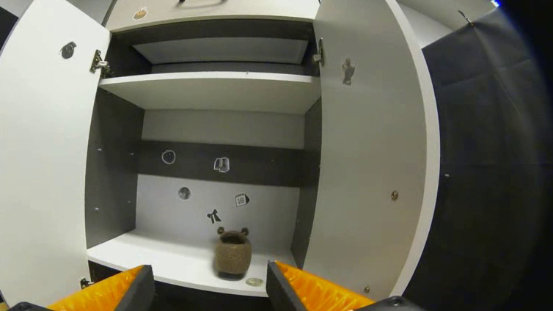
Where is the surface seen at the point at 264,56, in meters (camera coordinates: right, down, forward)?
(-0.019, -0.337, 0.658)

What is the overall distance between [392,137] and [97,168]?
558 mm

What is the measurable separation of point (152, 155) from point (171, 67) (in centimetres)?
34.5

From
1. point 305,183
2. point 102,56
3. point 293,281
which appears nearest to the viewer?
point 293,281

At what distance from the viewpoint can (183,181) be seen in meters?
0.64

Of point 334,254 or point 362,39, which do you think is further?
point 334,254

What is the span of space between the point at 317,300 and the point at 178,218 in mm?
634

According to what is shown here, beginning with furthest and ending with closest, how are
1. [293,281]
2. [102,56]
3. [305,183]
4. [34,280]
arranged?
[305,183], [102,56], [34,280], [293,281]

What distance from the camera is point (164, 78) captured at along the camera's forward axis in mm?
407

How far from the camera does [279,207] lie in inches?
25.97

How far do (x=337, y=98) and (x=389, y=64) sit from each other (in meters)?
0.15

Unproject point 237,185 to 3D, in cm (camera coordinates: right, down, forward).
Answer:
(-10.8, 9.6, 65.6)

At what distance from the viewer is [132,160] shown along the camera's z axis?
58.9 cm

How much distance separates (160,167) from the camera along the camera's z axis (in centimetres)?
63.8

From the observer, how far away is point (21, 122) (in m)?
0.19

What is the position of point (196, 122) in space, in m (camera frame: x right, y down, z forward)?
(-0.232, -0.114, 0.661)

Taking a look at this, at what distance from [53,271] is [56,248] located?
0.06 m

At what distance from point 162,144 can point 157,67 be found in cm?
31.8

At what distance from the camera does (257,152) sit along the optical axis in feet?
2.19

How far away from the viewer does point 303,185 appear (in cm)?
63.1

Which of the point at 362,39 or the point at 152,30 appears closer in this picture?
the point at 362,39

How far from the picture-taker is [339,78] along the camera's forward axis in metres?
0.34

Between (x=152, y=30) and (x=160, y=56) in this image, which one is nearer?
(x=152, y=30)
